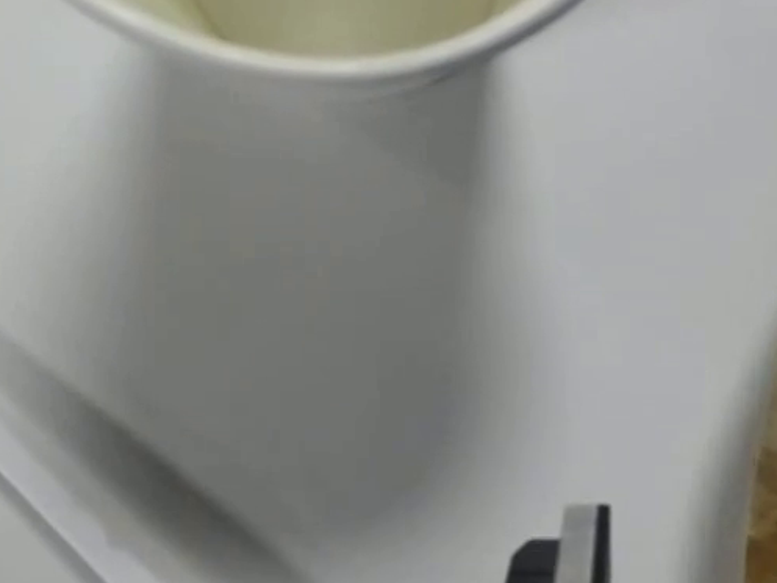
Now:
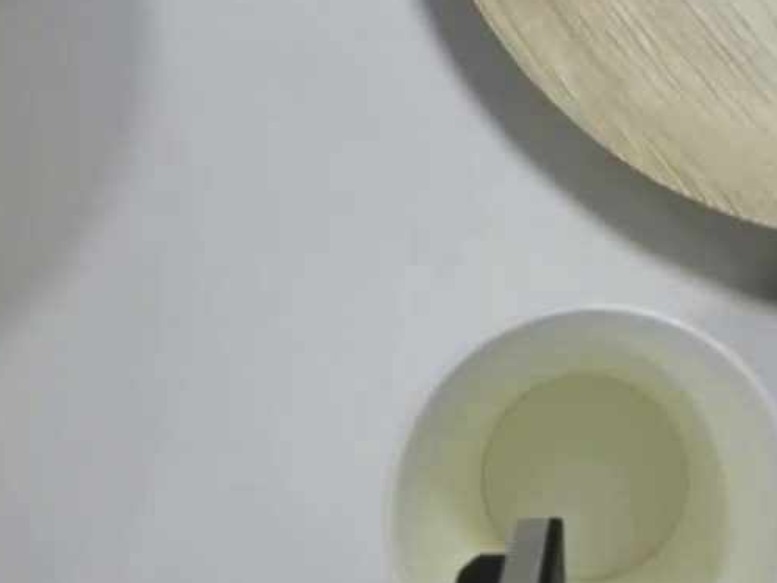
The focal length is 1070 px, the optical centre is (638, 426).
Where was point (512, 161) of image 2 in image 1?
out of view
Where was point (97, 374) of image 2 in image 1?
out of view
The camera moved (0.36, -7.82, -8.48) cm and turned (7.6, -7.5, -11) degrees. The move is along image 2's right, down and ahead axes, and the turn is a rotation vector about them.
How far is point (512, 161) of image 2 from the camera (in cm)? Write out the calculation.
Same point in image 1: out of view, so can't triangulate
Estimated depth ≈ 28.1 cm
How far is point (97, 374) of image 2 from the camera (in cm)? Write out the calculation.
Same point in image 1: out of view, so can't triangulate
Estimated depth ≈ 27.4 cm
